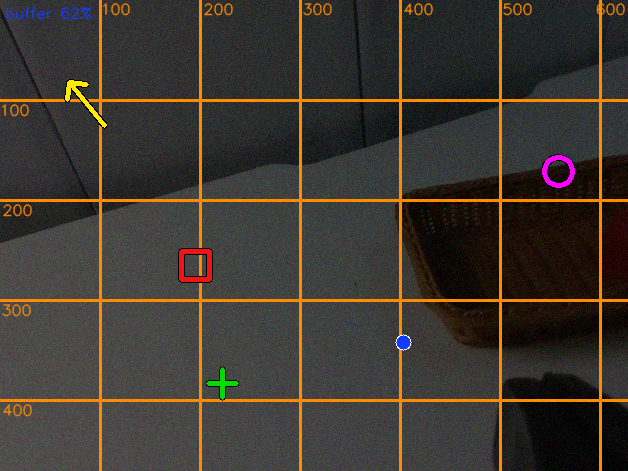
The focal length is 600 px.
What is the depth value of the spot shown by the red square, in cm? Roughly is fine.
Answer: 68
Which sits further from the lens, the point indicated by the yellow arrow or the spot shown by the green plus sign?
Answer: point indicated by the yellow arrow
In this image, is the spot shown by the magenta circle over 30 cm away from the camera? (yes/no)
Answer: Yes.
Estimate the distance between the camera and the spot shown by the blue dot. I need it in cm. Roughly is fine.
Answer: 56
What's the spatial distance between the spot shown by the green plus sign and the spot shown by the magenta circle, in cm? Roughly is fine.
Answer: 40
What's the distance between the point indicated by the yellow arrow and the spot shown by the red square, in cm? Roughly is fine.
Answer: 27
